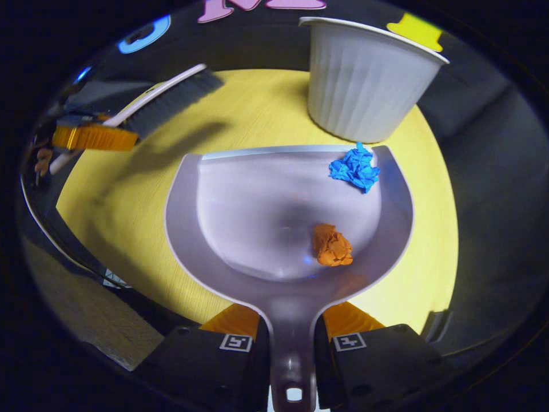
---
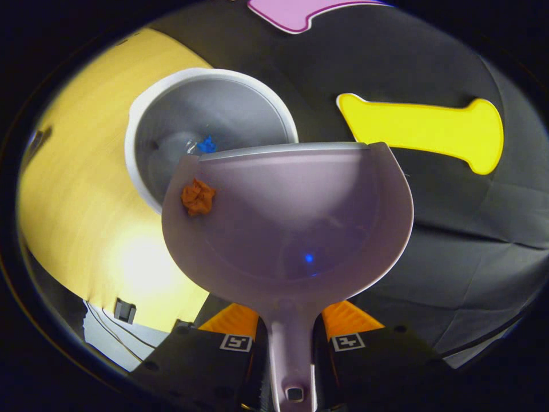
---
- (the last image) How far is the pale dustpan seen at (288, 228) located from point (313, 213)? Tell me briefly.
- Close to 1.2 inches.
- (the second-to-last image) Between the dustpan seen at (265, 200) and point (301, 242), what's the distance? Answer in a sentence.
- That's roughly 2.4 inches.
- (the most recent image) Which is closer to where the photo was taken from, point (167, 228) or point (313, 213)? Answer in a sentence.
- Point (167, 228) is nearer.
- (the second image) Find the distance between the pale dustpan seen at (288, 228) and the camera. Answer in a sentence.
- The camera is 7.0 inches from the pale dustpan seen at (288, 228).
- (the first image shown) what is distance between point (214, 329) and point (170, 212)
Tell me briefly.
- approx 4.6 inches
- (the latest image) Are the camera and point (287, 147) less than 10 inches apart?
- yep
